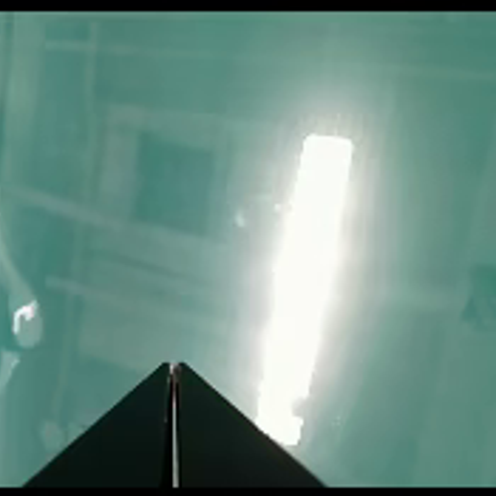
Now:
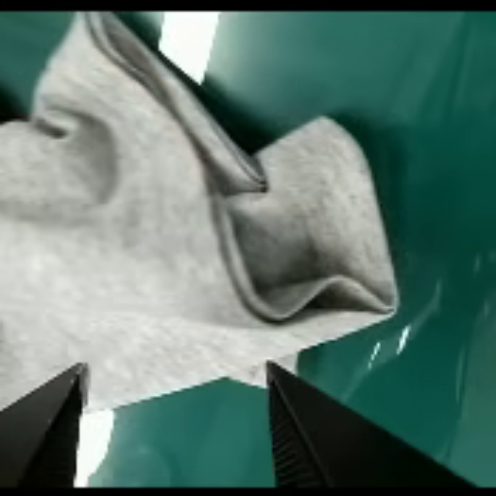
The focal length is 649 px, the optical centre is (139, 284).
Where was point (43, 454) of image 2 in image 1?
on the gripper
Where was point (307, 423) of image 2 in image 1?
on the gripper
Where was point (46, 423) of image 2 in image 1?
on the gripper
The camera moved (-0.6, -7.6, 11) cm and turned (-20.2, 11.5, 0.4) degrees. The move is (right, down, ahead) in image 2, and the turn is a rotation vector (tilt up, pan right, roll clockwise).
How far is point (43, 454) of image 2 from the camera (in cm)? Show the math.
Same point in image 1: it moves with the camera, so can't triangulate
Estimated depth ≈ 13.1 cm
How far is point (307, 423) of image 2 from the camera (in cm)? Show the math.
Same point in image 1: it moves with the camera, so can't triangulate
Estimated depth ≈ 12.9 cm
